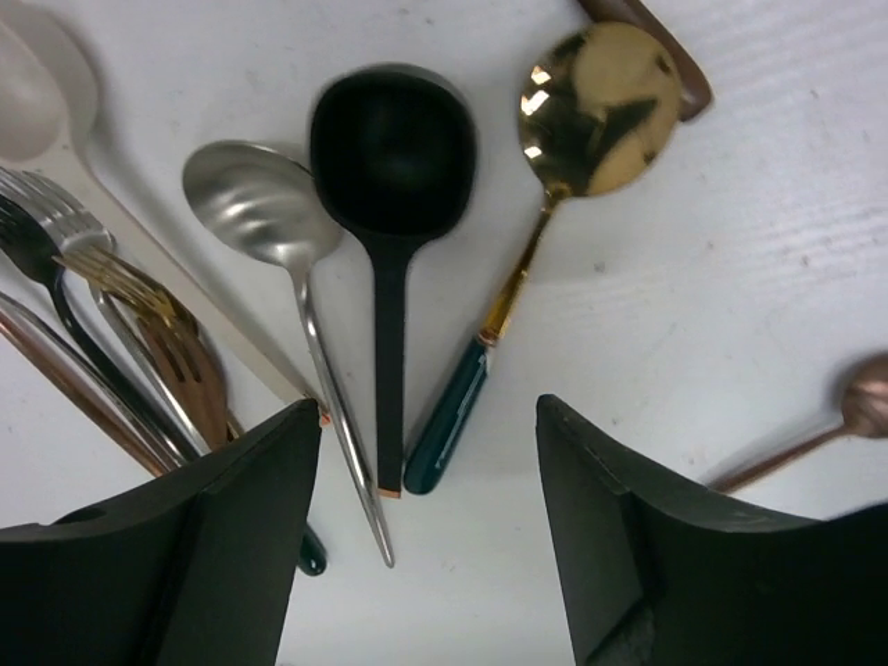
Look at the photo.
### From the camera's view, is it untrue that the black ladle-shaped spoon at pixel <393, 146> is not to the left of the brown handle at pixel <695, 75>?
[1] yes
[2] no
[1] yes

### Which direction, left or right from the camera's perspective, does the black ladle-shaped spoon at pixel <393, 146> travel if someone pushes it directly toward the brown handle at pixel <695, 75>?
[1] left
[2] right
[2] right

